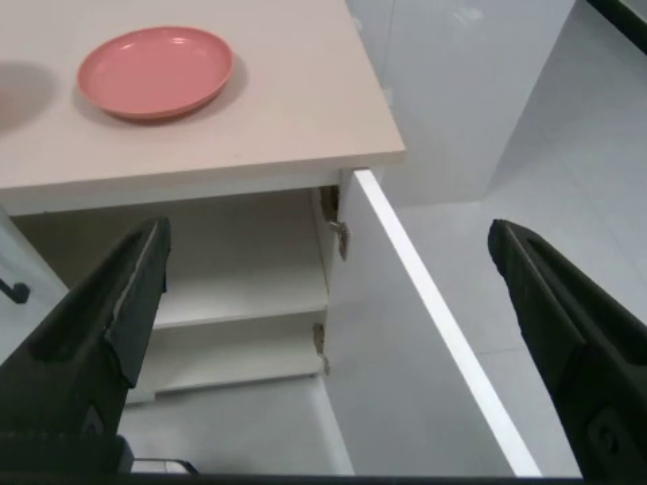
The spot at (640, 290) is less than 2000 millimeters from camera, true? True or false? true
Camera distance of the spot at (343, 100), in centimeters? Approximately 48.5 centimeters.
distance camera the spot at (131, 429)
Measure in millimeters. 972 millimeters.
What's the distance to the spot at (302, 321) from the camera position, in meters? Close to 1.000 meters.
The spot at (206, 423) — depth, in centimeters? Roughly 98.9 centimeters from the viewpoint.
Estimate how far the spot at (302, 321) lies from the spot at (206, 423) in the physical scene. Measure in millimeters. Somewhere around 319 millimeters.
